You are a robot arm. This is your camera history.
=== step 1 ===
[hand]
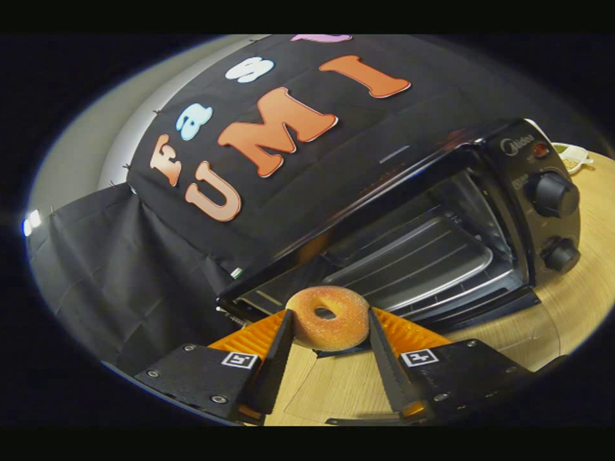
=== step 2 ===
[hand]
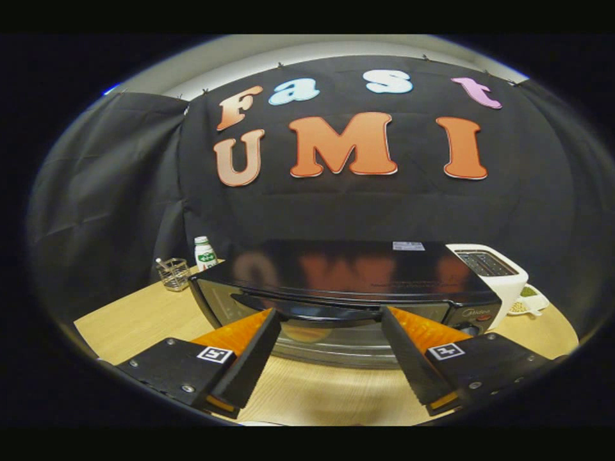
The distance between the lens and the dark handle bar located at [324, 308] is 7 inches.
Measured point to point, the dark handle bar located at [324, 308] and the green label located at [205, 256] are 18 inches apart.
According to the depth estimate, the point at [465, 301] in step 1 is 5 inches from the camera.
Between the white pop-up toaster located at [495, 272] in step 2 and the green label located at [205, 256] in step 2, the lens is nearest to the white pop-up toaster.
